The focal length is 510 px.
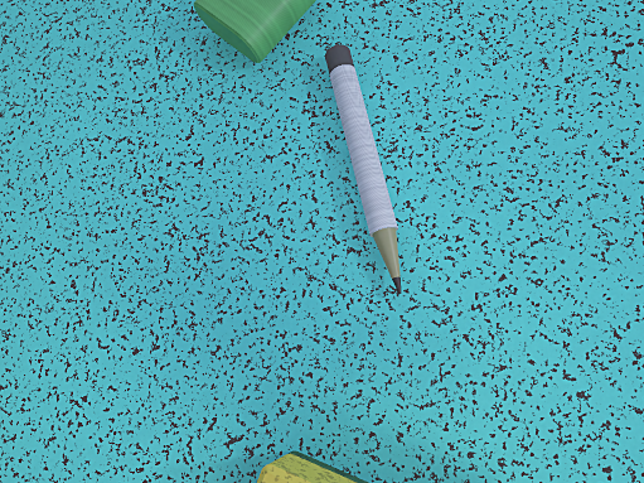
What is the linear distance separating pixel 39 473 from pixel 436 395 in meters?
0.160

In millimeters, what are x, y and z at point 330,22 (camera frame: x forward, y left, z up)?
(227, -4, 96)

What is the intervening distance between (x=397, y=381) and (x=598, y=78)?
0.138 meters

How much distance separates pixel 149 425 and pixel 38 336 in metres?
0.065

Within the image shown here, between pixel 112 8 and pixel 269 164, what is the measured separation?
0.120 meters

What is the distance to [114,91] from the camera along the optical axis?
0.243 metres

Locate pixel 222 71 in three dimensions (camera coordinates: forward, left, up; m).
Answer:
(0.233, 0.044, 0.076)

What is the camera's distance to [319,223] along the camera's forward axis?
0.673 feet

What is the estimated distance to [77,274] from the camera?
22.3 cm

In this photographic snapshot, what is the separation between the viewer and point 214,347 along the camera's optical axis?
20.1 cm

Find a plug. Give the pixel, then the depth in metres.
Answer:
[258,1], 0.214 metres

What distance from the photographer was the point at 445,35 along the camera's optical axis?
8.42 inches

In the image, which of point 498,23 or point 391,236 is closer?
point 391,236

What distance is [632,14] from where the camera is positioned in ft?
0.653

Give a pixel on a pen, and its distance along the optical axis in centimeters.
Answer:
[364,158], 19.6 centimeters

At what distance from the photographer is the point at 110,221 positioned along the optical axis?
0.742ft

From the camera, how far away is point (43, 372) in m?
0.215
